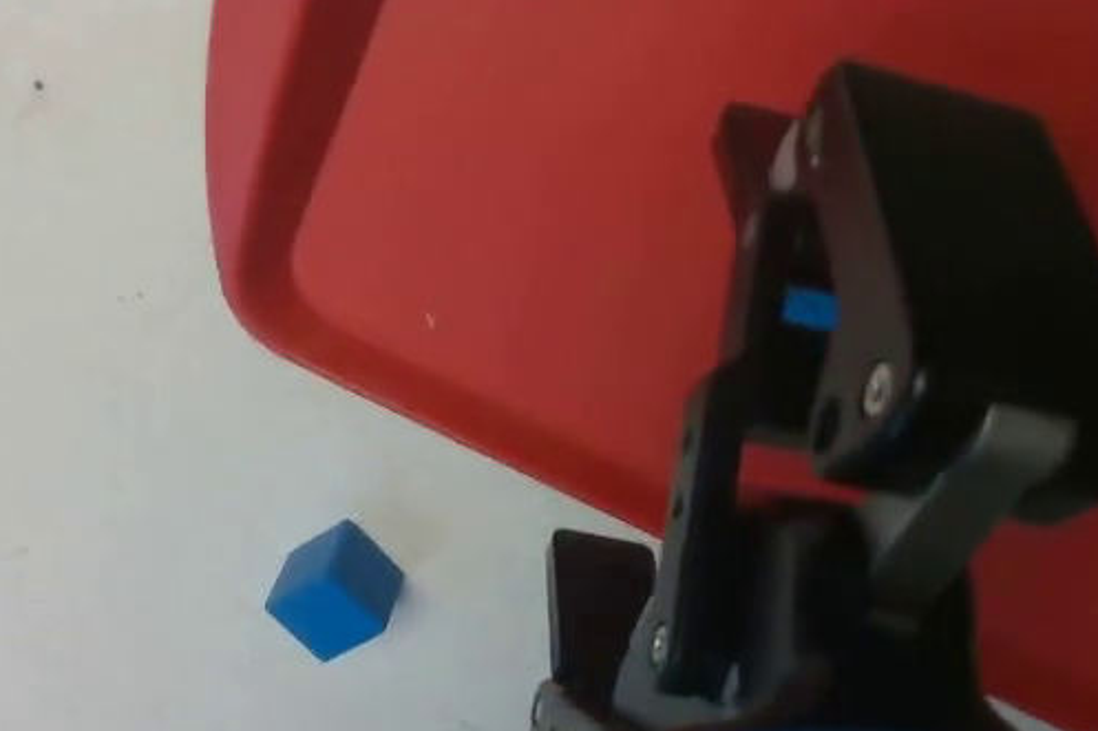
Would the small blue block located at column 334, row 590 appear on the right or left if this photo were shown mirrored?
Answer:
right
Trimming one side off the image so that the small blue block located at column 334, row 590 stays in, which side goes, the right or left?
Answer:
right
